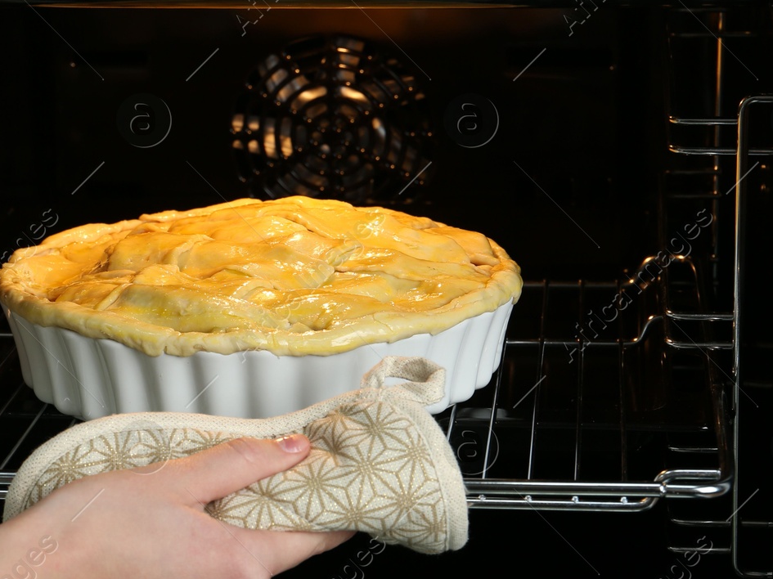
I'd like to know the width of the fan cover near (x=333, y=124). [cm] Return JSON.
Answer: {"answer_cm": 12.8}
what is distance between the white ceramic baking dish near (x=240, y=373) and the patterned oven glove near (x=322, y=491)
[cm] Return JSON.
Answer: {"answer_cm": 10.8}
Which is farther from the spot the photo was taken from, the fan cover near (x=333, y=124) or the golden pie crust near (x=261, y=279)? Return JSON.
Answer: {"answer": "fan cover"}
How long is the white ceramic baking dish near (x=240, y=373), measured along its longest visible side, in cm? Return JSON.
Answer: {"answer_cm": 25.0}
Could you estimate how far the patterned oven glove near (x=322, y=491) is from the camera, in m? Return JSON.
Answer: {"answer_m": 0.911}
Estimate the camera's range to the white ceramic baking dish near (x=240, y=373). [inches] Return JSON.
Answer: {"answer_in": 39.2}
